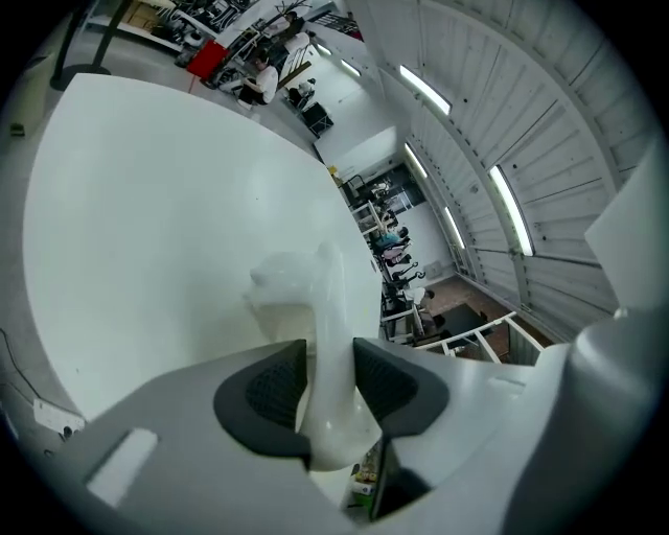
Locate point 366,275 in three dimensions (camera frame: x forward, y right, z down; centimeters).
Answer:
(54.5, 11.6, 3.2)

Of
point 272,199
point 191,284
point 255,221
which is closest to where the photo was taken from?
point 191,284

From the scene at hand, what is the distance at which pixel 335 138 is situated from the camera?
3.535 m

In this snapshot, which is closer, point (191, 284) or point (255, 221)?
point (191, 284)

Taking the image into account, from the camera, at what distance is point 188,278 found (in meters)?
0.101

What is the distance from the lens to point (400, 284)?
3.299 m

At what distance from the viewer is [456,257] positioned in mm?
3868

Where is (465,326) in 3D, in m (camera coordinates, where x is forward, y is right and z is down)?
(2.021, 2.145, 0.982)

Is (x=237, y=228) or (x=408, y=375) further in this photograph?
(x=237, y=228)

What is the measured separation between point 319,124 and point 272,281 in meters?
4.998

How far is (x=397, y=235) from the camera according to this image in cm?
324.4

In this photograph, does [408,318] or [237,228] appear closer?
[237,228]

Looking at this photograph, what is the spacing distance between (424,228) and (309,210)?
4.759m

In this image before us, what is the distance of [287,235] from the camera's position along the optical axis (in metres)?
0.243

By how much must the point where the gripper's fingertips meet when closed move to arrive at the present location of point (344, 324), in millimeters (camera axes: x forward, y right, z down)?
(4, 0, -10)

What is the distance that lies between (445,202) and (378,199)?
6.150ft

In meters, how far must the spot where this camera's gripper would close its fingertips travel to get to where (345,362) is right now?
0.017

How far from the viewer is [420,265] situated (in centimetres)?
430.6

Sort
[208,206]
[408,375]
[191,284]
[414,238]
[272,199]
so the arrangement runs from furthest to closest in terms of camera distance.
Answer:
[414,238]
[272,199]
[208,206]
[191,284]
[408,375]

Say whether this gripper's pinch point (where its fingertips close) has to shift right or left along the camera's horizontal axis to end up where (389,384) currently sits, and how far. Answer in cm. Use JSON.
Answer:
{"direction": "right", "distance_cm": 2.4}

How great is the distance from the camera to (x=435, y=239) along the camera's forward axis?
4.070 metres

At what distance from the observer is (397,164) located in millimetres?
4296

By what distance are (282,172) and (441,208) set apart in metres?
4.675

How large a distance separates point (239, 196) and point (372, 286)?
48.3 centimetres

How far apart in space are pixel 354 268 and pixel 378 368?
1.277 feet

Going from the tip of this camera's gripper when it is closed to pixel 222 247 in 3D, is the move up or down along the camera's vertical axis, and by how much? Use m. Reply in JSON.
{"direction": "up", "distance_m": 0.072}

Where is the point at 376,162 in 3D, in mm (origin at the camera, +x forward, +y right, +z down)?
(4147, 1306, -3122)
